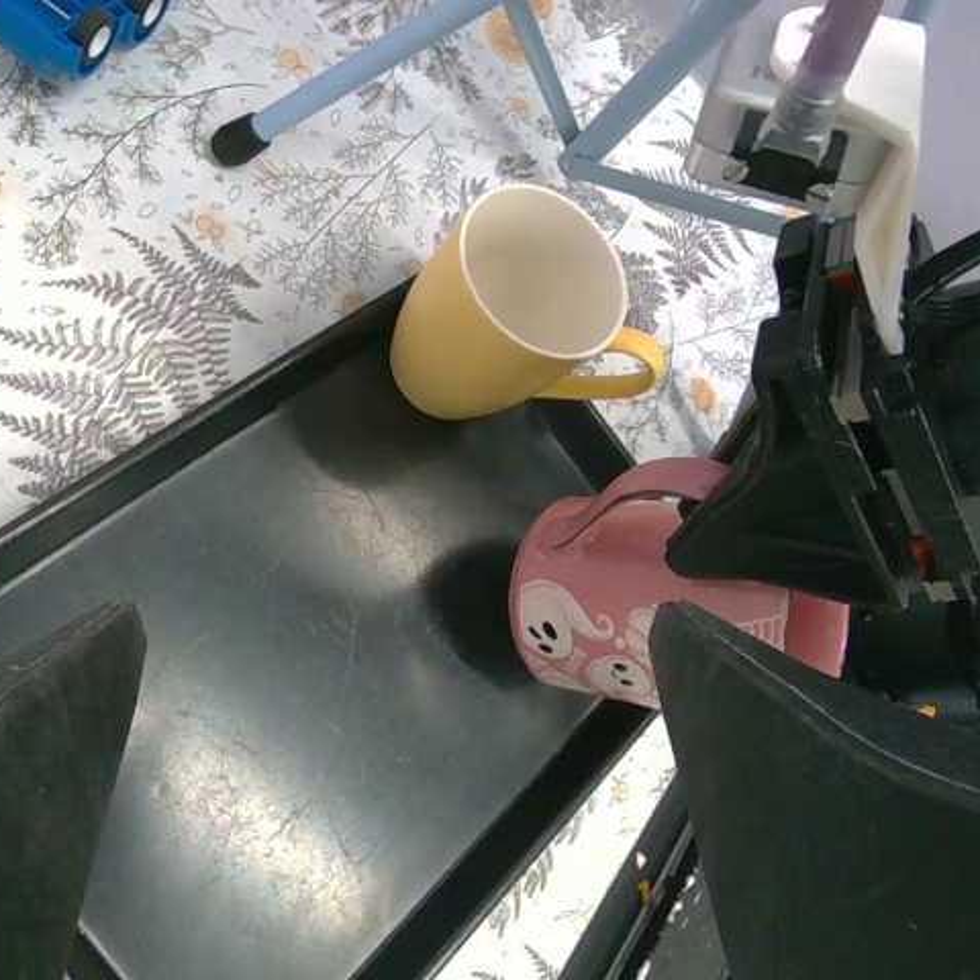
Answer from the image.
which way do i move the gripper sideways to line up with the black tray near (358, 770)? Left
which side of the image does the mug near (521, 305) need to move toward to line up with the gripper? Left
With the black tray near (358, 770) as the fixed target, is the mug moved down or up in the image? Down
